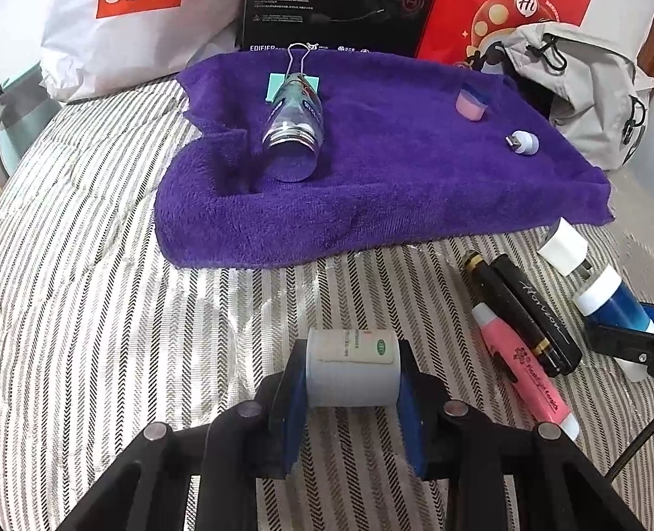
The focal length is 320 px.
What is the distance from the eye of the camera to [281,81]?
225 mm

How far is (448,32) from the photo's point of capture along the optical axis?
0.910 ft

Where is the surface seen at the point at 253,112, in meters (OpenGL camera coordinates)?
(-0.058, 0.118, -0.221)

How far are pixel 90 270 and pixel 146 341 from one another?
0.060 meters

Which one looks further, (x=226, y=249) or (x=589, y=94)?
(x=589, y=94)

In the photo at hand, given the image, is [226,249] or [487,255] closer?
[226,249]

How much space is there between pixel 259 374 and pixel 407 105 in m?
0.263

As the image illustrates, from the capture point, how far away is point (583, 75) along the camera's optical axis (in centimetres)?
22.3

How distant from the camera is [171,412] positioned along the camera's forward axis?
0.107 metres

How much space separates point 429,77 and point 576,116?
19.7cm

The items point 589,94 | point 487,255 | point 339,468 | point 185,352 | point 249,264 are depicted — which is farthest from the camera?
point 589,94

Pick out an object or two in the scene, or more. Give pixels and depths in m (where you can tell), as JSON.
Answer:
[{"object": "purple towel", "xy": [396, 179]}, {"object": "small white roll", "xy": [352, 370], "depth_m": 0.095}]

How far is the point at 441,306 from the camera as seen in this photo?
0.492 ft

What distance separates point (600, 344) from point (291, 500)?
0.584 feet

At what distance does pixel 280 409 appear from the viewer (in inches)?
3.06

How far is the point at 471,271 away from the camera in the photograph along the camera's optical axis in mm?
152

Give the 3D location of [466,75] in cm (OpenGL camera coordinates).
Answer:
(15.8, 22.2, -29.2)

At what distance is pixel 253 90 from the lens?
233 mm
